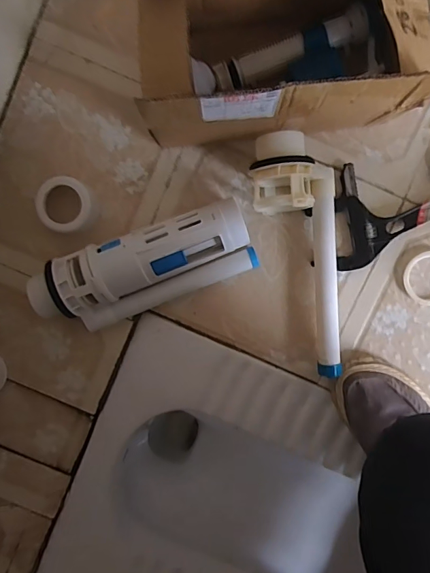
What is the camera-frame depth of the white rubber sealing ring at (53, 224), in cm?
54.5
